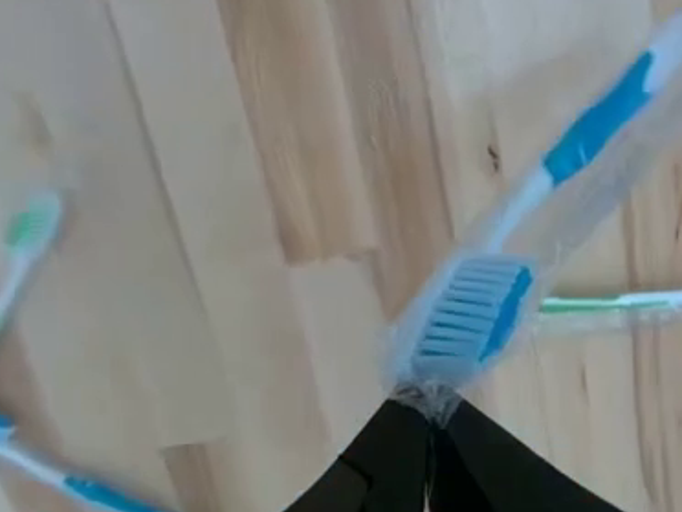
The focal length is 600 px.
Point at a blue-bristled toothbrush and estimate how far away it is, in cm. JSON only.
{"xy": [459, 323], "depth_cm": 10.4}
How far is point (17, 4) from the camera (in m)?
0.243
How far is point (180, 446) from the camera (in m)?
0.305
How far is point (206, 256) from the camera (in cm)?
27.5
